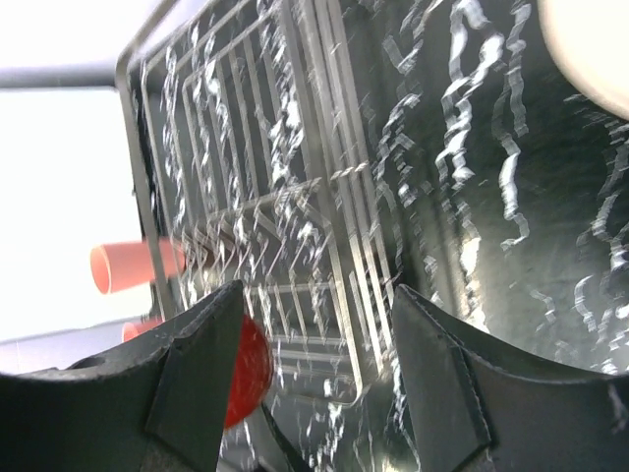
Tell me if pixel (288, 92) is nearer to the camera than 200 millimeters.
no

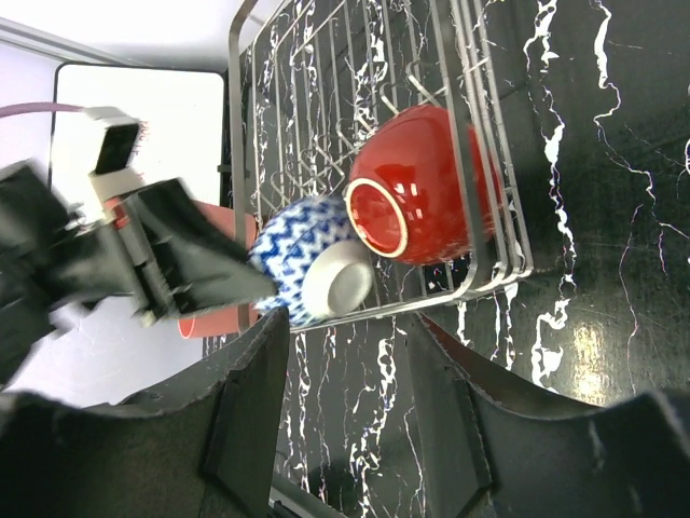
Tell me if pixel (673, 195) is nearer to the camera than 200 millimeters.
no

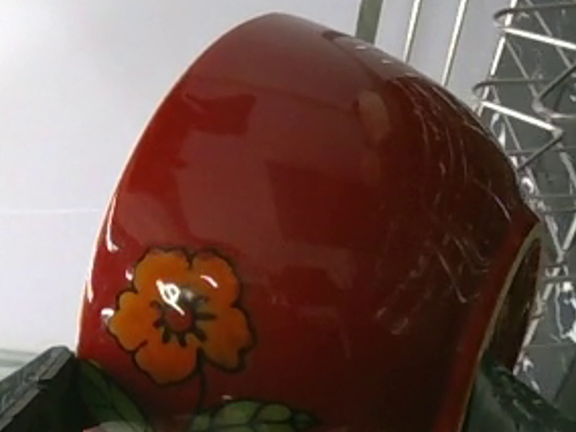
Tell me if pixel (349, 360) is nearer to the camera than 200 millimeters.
yes

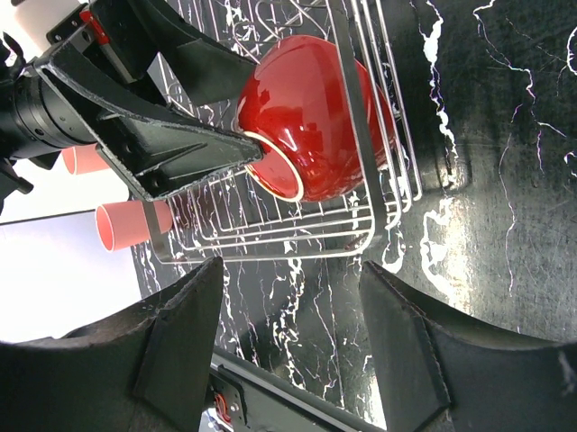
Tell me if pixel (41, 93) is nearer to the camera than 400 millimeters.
yes

